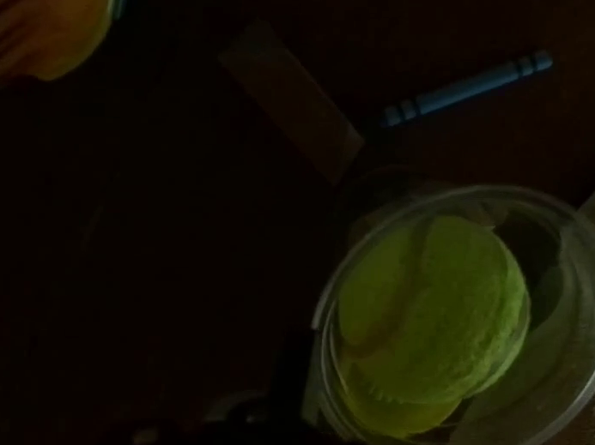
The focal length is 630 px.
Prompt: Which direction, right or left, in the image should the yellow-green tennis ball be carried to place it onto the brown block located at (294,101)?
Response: Left.

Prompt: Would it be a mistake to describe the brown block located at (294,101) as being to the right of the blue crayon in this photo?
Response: Yes.

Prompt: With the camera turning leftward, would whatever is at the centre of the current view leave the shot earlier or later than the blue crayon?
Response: Later.

